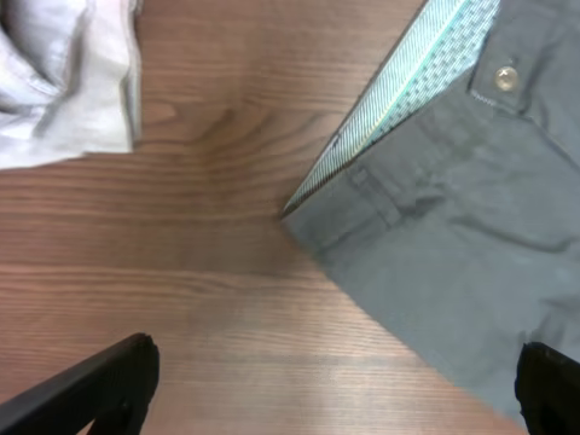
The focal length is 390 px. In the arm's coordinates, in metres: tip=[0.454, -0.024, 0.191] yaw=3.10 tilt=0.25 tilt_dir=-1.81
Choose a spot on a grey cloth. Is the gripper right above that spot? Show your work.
Grey cloth: at (520, 225)
Going straight down, the gripper lands at: (325, 206)
Offset right in the image ≈ 0.151 m
Offset up in the image ≈ -0.015 m
Image right, in the arm's axes = (cos(yaw), sin(yaw)) = (cos(3.10), sin(3.10)) = (-0.999, 0.042)
Image up, in the arm's axes = (-sin(yaw), cos(yaw)) = (-0.042, -0.999)
Move = offset right × image right + offset up × image up = 0.151 × (-0.999, 0.042) + (-0.015) × (-0.042, -0.999) = (-0.150, 0.021) m
New position = tip + move = (0.454, -0.024) + (-0.150, 0.021) = (0.304, -0.003) m
Distance to move = √((-0.150)² + 0.021²) = 0.151 m
Lined up (within 0.02 m)? 0.151 ≥ 0.02, so no
